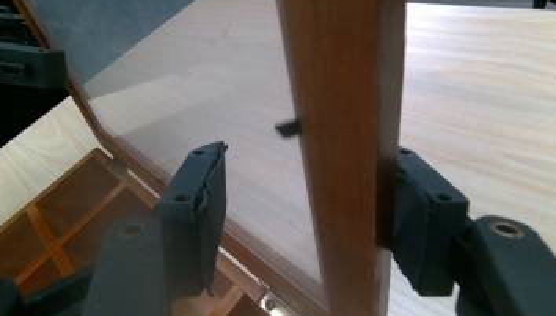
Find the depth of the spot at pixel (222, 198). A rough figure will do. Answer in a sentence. The spot at pixel (222, 198) is at a depth of 4 in.
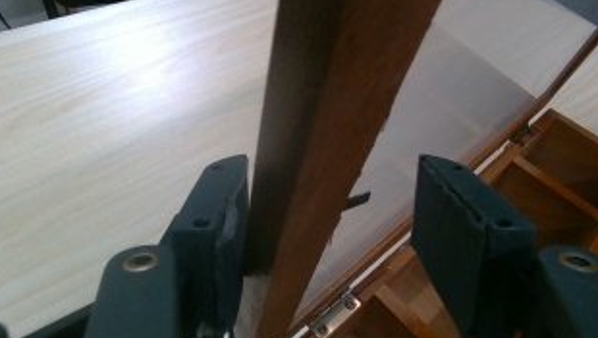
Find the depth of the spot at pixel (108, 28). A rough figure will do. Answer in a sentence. The spot at pixel (108, 28) is at a depth of 14 in.
